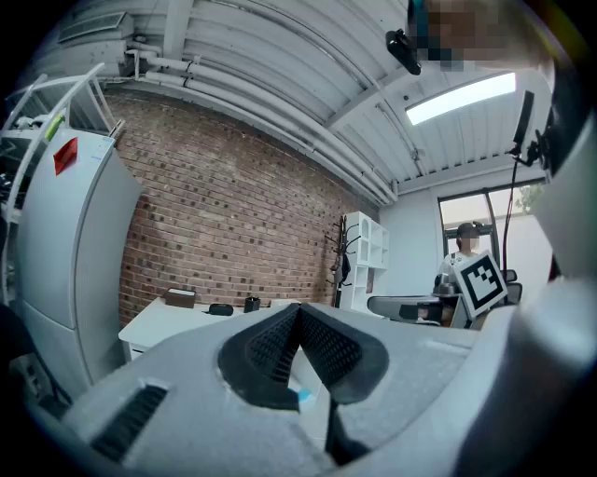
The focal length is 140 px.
1. depth from camera for the spot at pixel (x=275, y=274)
I need it in m. Reply in plain English.
Depth: 1.31 m.
2. What's the distance to the spot at pixel (x=399, y=316) from the camera position? I need it in m. Reply in plain English.
Its depth is about 0.15 m.
3. Quick one: depth of the spot at pixel (x=362, y=222)? I need it in m. Reply in plain English.
I'd say 1.72 m.
4. For this image, is the camera closer to the spot at pixel (x=245, y=273) or not, when compared with the spot at pixel (x=365, y=215)? Write 1 for yes and 0 for no.
1
5. Let me know the depth of the spot at pixel (x=194, y=158). I need it in m. Reply in plain English.
The depth is 0.96 m.
6. Estimate how far the spot at pixel (x=365, y=215) lies from the spot at pixel (x=362, y=222) in the physical scene. I need it in m. Reply in plain English.
Around 0.11 m, point to point.
